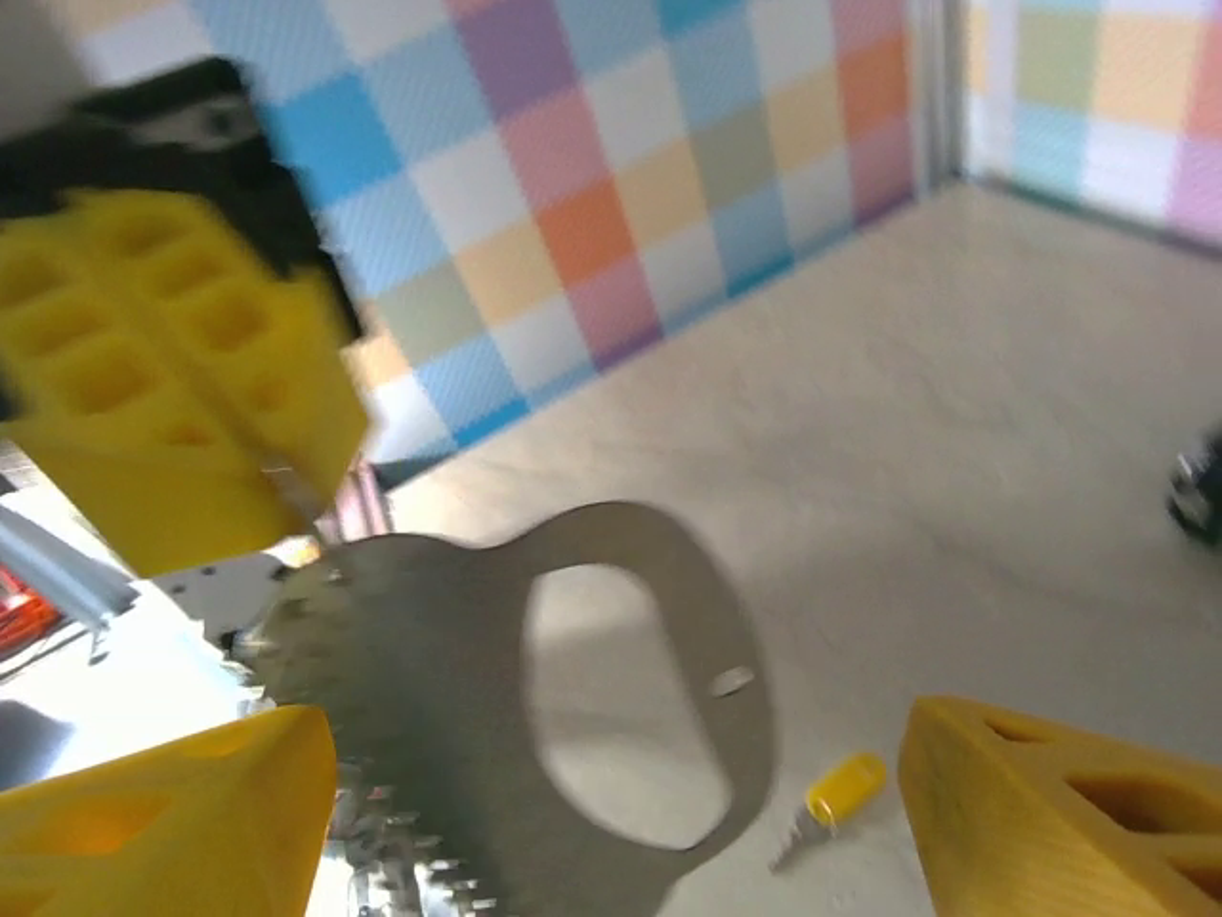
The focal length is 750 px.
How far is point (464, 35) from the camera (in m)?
0.612
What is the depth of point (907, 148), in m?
0.847
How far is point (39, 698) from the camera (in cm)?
69.4
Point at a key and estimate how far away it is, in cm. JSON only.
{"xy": [841, 788], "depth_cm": 40.8}
